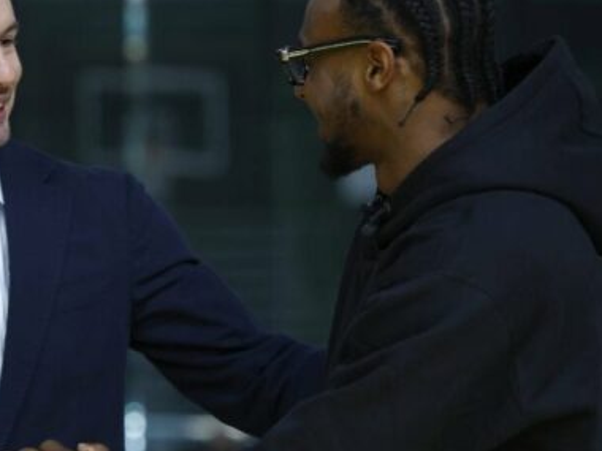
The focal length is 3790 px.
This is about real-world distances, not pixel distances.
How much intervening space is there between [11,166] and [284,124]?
13419 mm

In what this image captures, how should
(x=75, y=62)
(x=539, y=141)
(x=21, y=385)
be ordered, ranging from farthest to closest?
(x=75, y=62), (x=21, y=385), (x=539, y=141)

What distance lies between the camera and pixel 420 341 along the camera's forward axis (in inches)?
201

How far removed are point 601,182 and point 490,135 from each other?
170mm

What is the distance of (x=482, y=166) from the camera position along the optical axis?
206 inches

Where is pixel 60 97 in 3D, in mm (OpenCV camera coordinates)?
(-1265, -676, 19958)

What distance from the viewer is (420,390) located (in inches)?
202

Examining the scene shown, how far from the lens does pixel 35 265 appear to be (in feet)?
21.5

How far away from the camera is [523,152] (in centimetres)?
526

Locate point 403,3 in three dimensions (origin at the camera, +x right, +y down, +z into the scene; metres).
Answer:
(0.15, -0.32, 5.46)

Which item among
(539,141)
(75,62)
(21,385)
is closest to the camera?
(539,141)

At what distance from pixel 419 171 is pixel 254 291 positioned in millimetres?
15004

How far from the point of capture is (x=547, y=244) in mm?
5148

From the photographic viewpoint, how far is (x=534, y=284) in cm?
510

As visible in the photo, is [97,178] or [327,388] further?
[97,178]

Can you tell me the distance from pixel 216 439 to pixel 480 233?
1425 cm

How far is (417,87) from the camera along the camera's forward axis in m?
5.47

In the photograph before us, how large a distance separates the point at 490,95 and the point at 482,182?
328 mm

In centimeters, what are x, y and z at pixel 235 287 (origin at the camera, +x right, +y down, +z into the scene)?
(-35, 33, 2028)

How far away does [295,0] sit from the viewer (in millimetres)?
20119

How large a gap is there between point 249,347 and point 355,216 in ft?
43.5

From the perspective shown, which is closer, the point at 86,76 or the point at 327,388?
the point at 327,388

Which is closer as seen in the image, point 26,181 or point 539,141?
point 539,141
